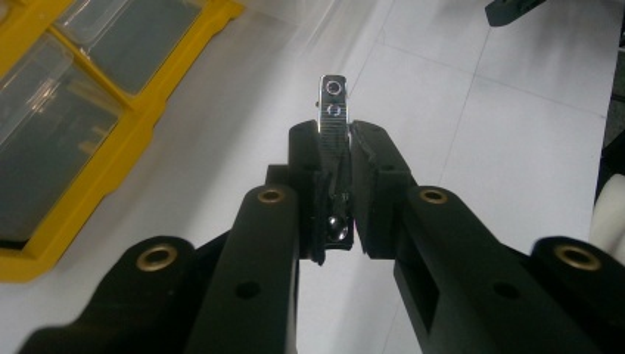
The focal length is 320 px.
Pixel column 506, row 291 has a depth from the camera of 0.054 meters.
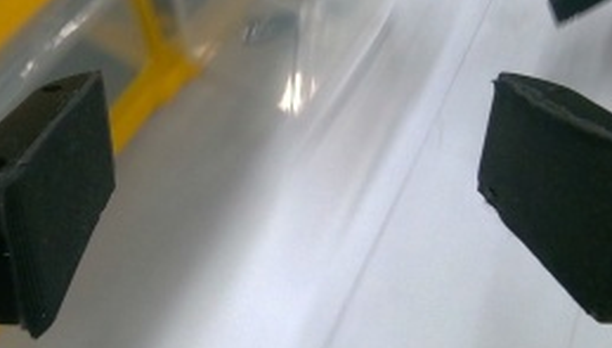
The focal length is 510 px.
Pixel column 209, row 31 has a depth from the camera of 0.237 meters.
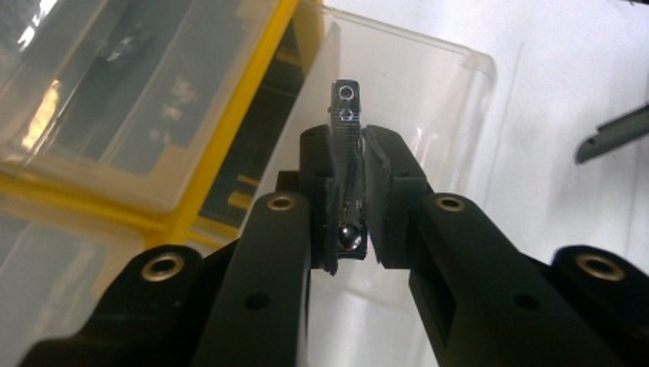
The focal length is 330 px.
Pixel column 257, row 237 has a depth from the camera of 0.069 meters.
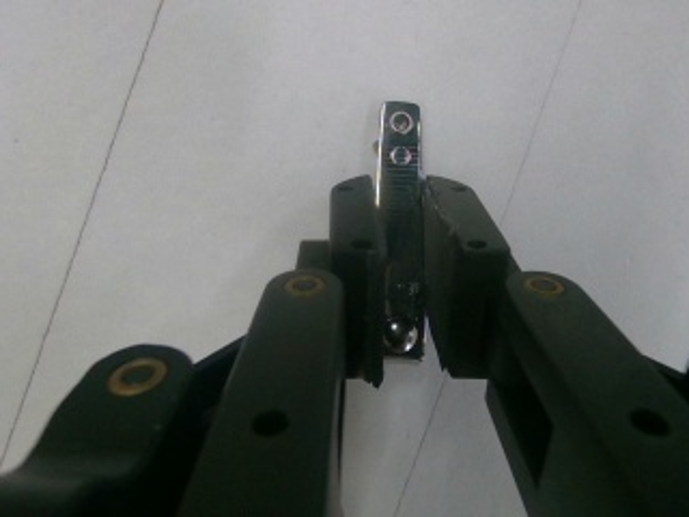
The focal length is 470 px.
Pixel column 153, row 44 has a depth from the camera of 0.110 meters.
